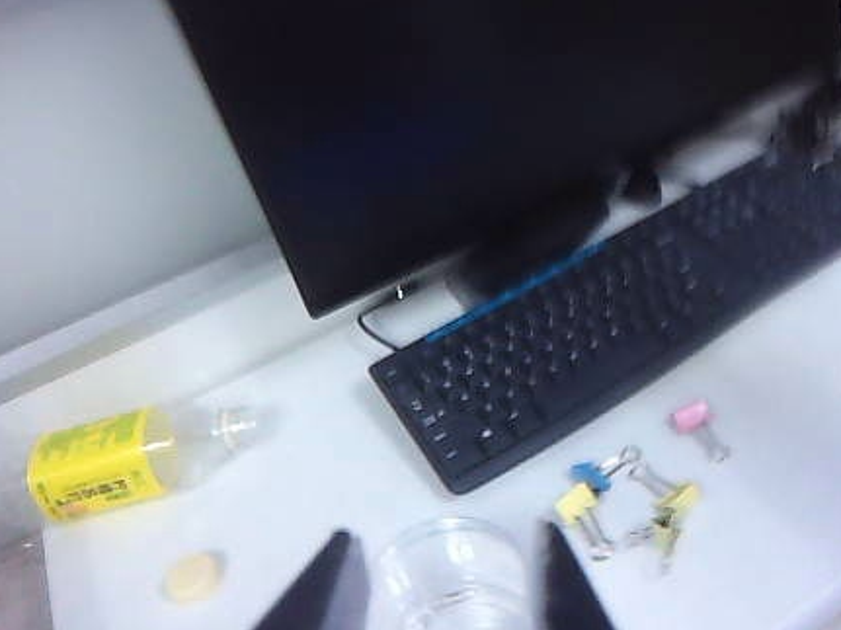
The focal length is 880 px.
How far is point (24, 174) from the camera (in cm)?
63.7
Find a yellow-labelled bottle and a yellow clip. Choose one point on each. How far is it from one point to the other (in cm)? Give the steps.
Yellow-labelled bottle: at (123, 459), depth ≈ 63.0 cm
Yellow clip: at (580, 498), depth ≈ 58.1 cm
Offset across the image ≈ 32.1 cm
Depth offset = 63.0 − 58.1 = 4.9 cm
Straight-line distance = √(offset across the image² + depth offset²) = √(32.1² + 4.9²) = 32.5 cm
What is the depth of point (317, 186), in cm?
63.7
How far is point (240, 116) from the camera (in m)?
0.59
